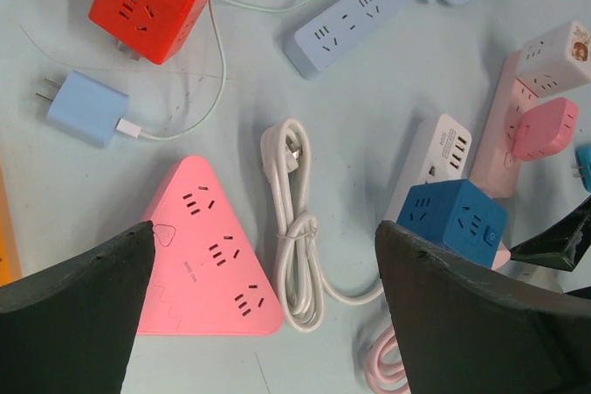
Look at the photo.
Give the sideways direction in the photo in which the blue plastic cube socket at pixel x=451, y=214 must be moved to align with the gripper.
Left
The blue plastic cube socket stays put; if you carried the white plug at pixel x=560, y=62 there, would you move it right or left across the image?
Left
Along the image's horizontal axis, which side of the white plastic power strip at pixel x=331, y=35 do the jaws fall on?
Left
